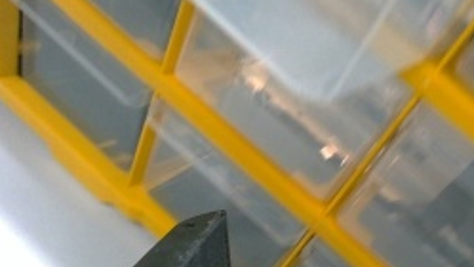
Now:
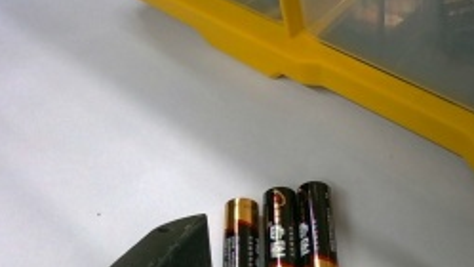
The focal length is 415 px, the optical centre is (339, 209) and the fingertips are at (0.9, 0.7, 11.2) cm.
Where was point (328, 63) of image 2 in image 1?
[150, 212]
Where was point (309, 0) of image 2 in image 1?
[151, 167]
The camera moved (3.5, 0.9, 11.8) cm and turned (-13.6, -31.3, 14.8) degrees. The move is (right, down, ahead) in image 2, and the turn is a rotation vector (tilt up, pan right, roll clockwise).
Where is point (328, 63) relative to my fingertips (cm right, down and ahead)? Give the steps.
Same point in image 1: (150, 212)
Lens distortion: small
Corrected for the turn = (150, 212) rotated by (13.6, 31.3, -14.8) degrees = (380, 131)
Disparity in y = 131 − 63 = 68 px
Pixels from centre = 131 − 209 = -78 px
Depth = (focal length × move down − pixels from centre × move ahead) / disparity = (415 × 0.9 − (-78) × 11.8) / 68 = (373.5 − (-920.4)) / 68 = 1293.9 / 68 = 19.0 cm
Right of the camera = (x − centre x) × depth / focal length = (328 − 339) × 19.0 / 415 = -0.5 cm
Down from the camera = (y − centre y) × depth / focal length = (63 − 209) × 19.0 / 415 = -6.7 cm
From the fingertips = (right, down, depth) − fingertips = (-0.5, -6.7, 19.0) − (0.9, 0.7, 11.2) = (-1.4, -7.4, 7.8) cm
Between the fingers? no
